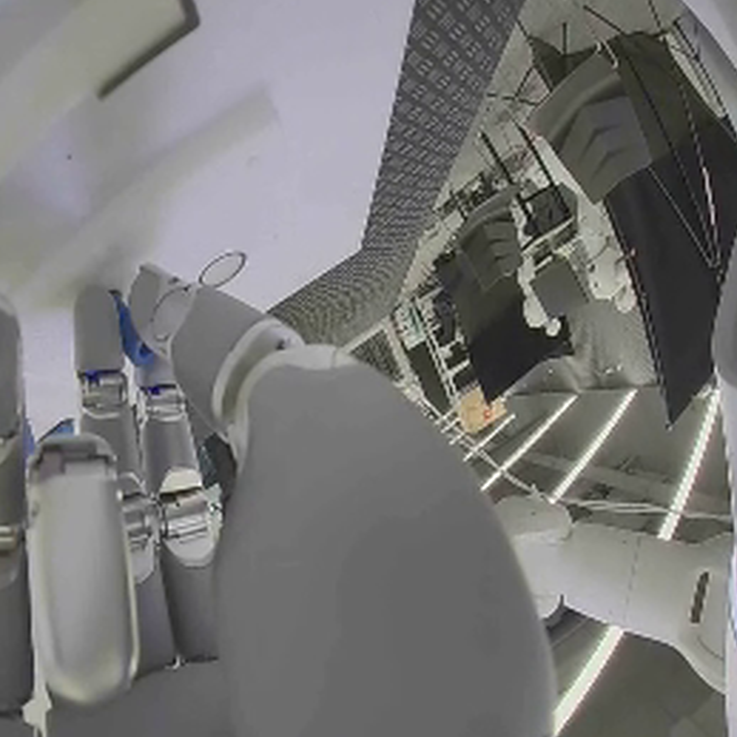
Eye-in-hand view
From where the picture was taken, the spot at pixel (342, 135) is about 4.9 inches away.
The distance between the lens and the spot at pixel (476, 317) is 100.7 inches.
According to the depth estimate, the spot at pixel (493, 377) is 100.7 inches from the camera.
